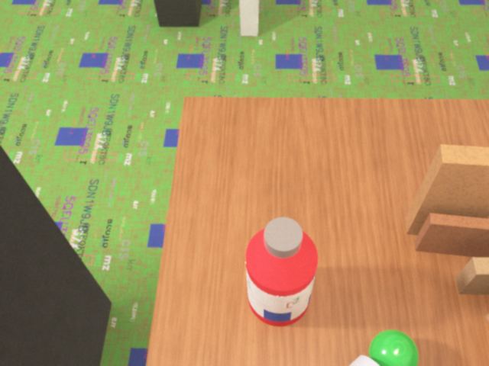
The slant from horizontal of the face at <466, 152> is 0 degrees.
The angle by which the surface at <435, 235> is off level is 90 degrees.
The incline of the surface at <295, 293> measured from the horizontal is 90 degrees.
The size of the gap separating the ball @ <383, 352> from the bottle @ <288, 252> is 66 millimeters.
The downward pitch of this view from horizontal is 57 degrees.
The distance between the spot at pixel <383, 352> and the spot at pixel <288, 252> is 136 millimeters.
